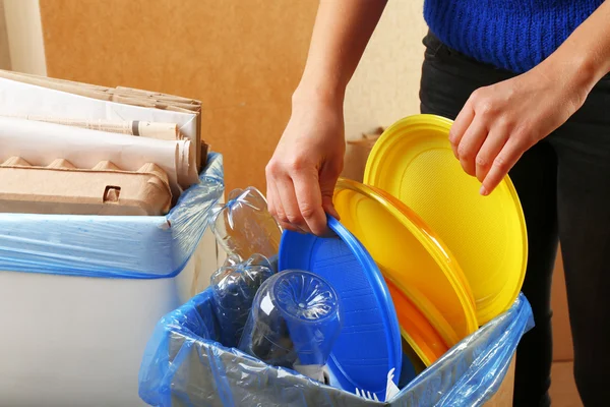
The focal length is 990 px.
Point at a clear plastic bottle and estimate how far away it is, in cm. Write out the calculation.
Position in the image: (294, 323)
Edge pixels: (281, 365), (308, 272)
Span in pixels = sqrt((308 - 281)**2 + (365 - 272)**2) = 97 px
Real span ~ 8.5 cm
Distance from the camera = focal length * real span / span in pixels = 990 * 8.5 / 97 = 86.8 cm
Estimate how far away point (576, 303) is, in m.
1.025
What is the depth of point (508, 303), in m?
0.918
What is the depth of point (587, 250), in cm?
98.9
